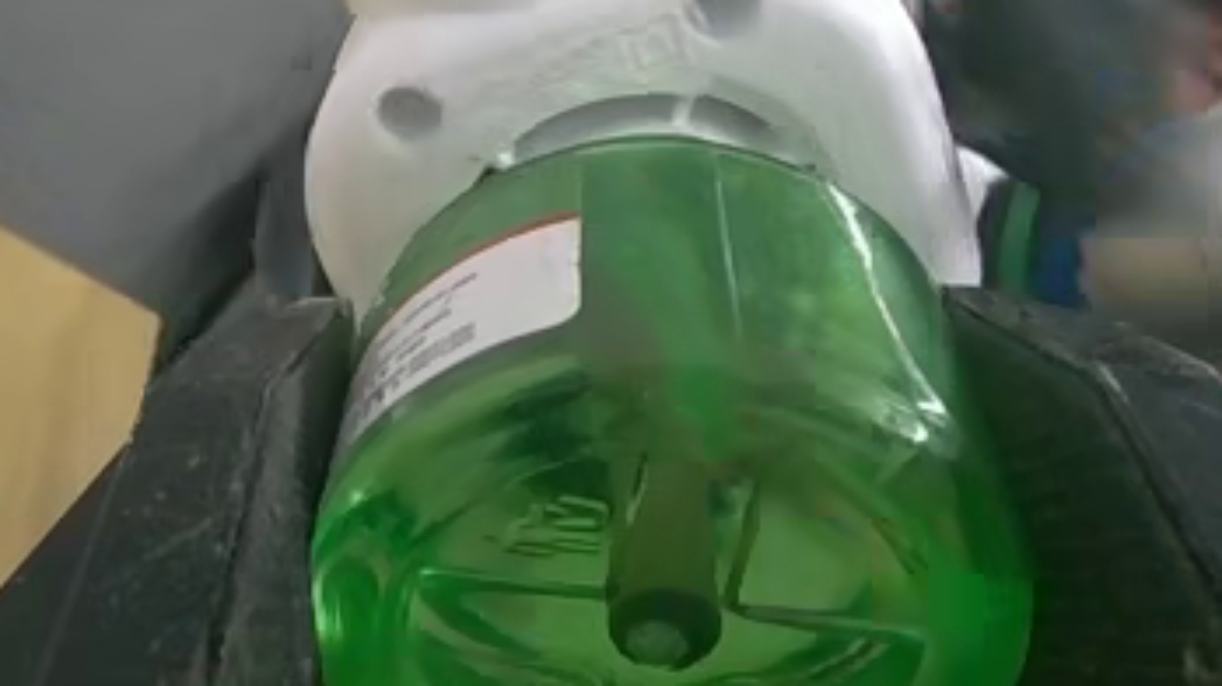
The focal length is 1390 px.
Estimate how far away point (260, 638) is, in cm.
6.9
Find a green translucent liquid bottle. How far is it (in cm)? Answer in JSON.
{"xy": [670, 579], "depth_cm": 8.0}
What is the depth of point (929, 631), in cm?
7.9
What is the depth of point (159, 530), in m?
0.068
